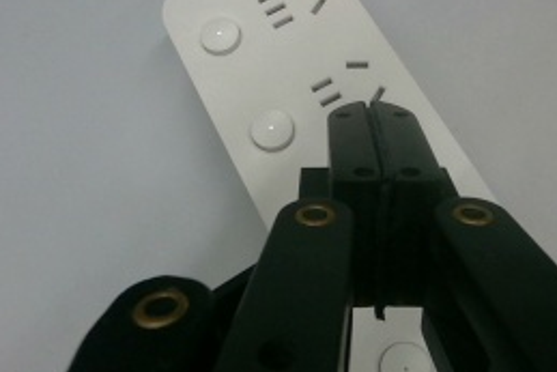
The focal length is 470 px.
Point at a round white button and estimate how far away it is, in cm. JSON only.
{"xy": [274, 125], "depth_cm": 15.4}
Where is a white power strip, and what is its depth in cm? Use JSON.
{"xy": [280, 41], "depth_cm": 16.6}
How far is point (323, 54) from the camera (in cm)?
16.3
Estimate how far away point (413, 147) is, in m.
0.091
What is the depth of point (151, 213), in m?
0.180
